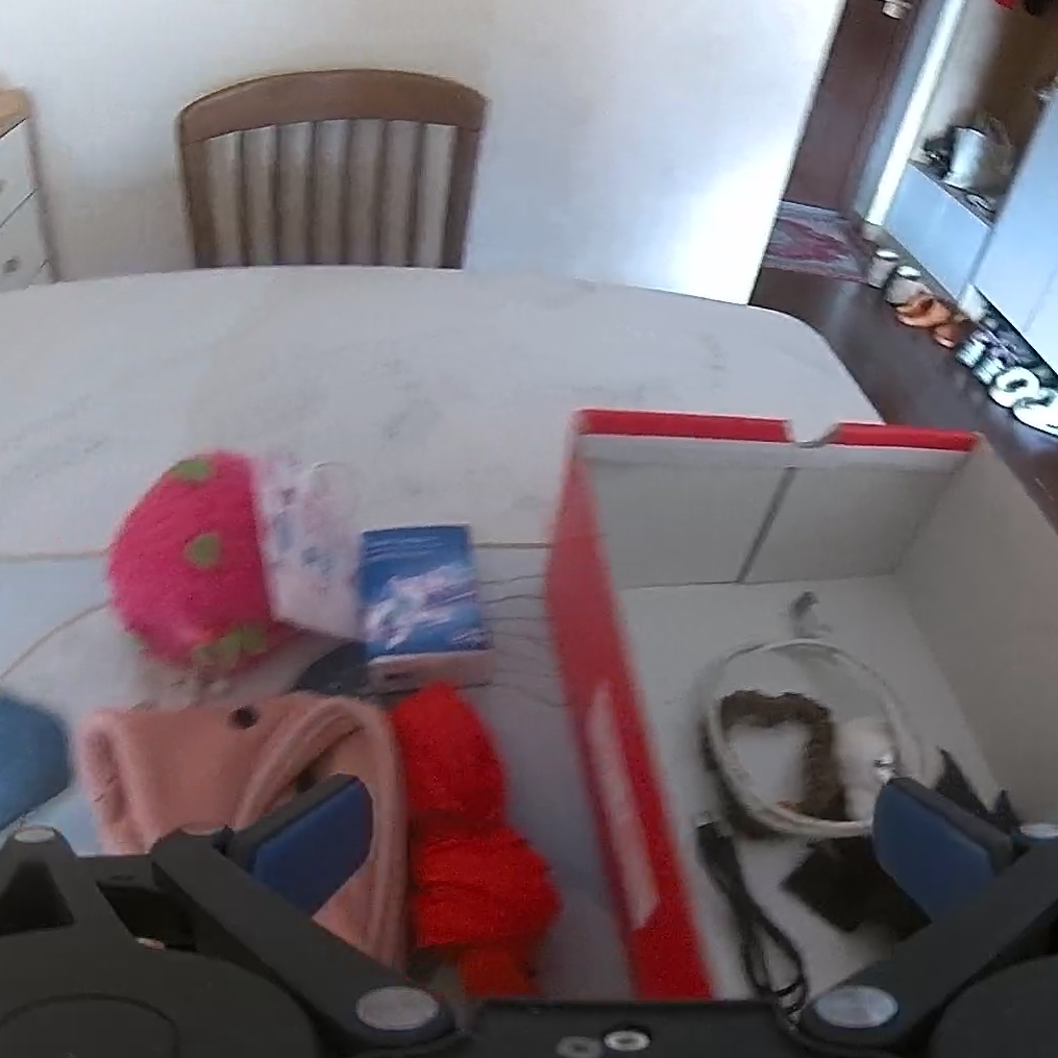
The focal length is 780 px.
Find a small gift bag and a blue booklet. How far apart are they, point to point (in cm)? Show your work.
Small gift bag: pixel (313, 540), depth ≈ 29.7 cm
Blue booklet: pixel (427, 603), depth ≈ 32.1 cm
Gap in the image plane ≈ 5.0 cm
Depth gap = 32.1 − 29.7 = 2.4 cm
Total distance = √(gap in the image plane² + depth gap²) = √(5.0² + 2.4²) = 5.5 cm
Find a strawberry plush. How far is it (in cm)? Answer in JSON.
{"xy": [188, 561], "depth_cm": 26.1}
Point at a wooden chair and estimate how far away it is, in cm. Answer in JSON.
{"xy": [334, 165], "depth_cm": 95.0}
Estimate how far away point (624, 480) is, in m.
0.322
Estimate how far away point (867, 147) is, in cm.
261.5
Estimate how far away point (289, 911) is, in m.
0.073
